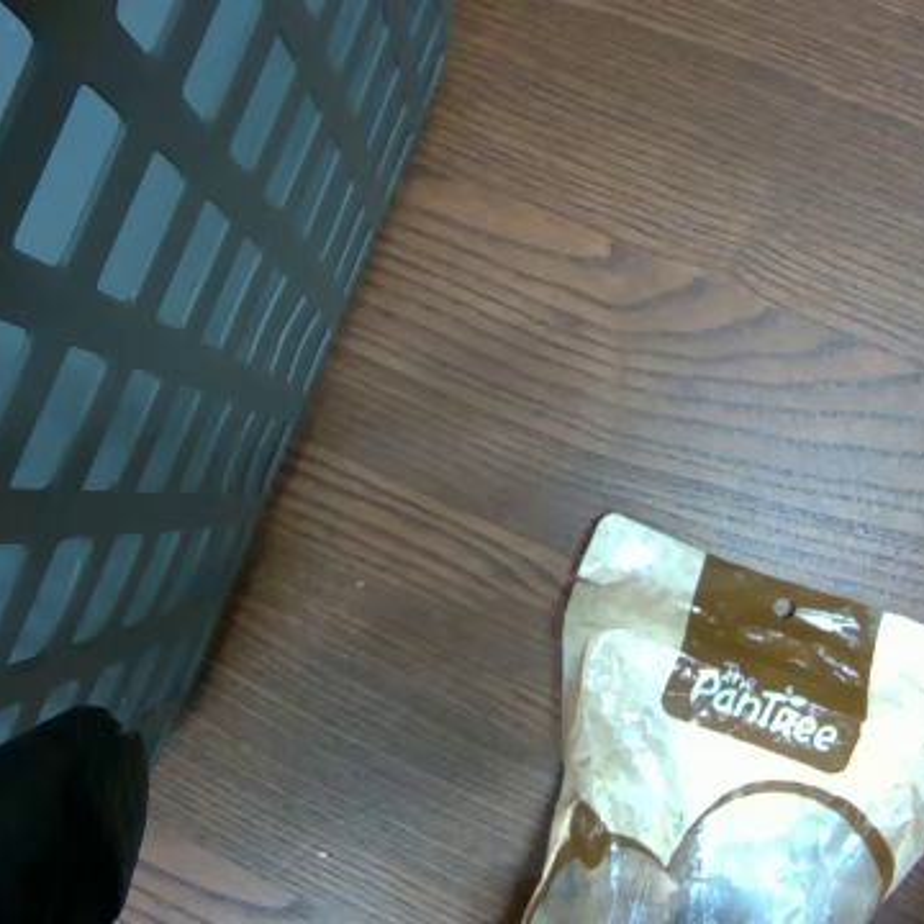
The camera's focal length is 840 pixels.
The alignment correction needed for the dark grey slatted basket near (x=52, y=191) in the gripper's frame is 71 mm to the left and 55 mm up.
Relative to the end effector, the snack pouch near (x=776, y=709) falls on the right.
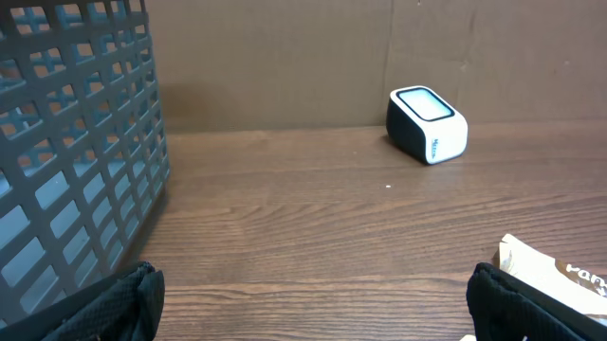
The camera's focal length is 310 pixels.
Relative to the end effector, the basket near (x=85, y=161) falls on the left.
